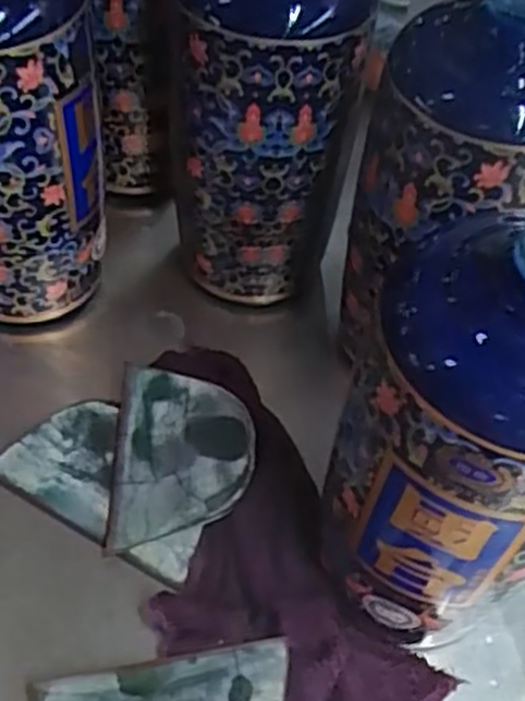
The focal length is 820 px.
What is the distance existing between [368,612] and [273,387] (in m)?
0.15

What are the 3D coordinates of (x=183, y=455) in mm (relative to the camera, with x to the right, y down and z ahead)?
(-33, 44, 344)

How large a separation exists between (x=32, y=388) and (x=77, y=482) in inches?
2.50

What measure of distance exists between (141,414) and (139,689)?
0.376 ft

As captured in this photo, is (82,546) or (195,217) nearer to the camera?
(82,546)

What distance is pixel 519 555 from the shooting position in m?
0.24

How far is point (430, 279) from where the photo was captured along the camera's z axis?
0.23 m

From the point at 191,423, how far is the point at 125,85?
0.559 ft

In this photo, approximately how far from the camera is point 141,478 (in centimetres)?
34.4

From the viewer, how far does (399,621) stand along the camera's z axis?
293mm

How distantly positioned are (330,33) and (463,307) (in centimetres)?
14.8

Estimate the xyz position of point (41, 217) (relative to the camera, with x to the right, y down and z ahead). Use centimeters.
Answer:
(-9.2, -5.6, 34.7)

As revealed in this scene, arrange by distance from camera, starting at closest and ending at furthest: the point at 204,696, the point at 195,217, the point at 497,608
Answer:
the point at 204,696
the point at 497,608
the point at 195,217

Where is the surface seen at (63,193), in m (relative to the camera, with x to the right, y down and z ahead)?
(-0.083, -0.065, 0.345)

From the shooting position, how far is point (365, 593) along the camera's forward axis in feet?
0.95

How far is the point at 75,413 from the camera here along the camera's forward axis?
0.36m

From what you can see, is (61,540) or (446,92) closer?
(446,92)

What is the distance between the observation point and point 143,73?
0.40 m

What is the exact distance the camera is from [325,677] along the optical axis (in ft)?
0.97

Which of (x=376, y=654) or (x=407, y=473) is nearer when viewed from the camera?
(x=407, y=473)

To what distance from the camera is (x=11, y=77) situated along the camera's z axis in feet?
0.97

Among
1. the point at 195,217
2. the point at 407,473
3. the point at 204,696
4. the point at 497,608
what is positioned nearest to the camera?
the point at 407,473
